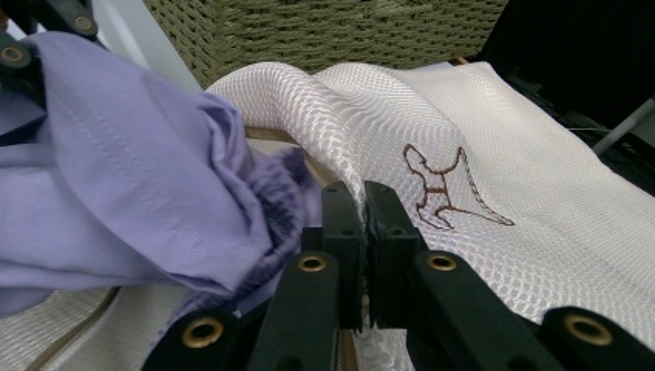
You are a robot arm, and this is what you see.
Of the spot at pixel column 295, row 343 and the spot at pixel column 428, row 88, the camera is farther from the spot at pixel column 428, row 88.
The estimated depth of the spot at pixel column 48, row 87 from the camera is 94 mm.
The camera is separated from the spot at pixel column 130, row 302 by 164 mm.
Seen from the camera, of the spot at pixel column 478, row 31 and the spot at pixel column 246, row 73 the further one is the spot at pixel column 478, row 31.
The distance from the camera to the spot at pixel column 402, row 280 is 76 mm.
